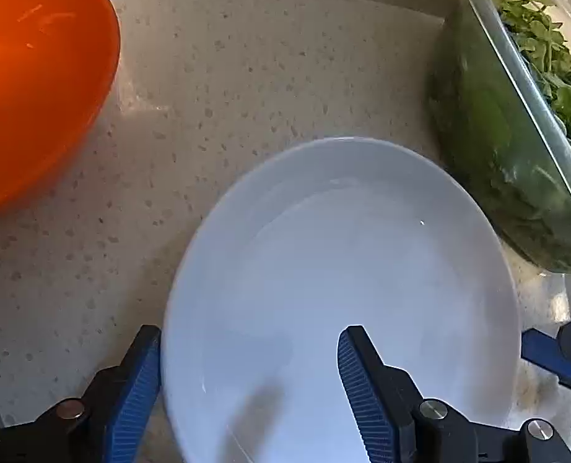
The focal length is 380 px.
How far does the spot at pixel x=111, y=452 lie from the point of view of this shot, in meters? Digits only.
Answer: 0.062
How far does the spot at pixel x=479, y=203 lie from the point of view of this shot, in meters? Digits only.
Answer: 0.196
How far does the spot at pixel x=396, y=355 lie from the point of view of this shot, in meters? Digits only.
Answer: 0.152
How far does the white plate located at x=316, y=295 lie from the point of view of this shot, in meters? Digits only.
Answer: 0.142
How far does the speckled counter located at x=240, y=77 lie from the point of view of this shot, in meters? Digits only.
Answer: 0.168
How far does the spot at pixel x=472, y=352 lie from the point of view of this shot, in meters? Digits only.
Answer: 0.158
